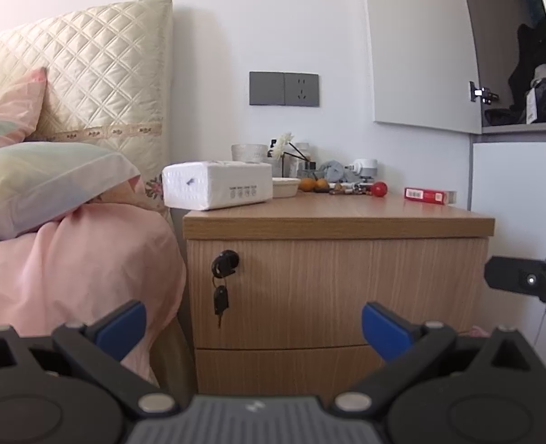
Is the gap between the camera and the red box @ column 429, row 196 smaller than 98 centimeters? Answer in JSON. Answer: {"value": true}
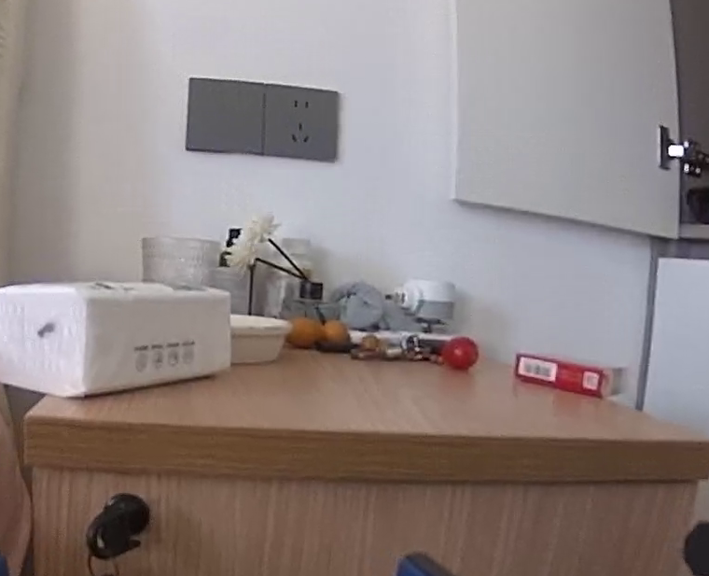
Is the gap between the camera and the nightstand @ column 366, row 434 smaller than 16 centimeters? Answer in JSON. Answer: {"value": false}
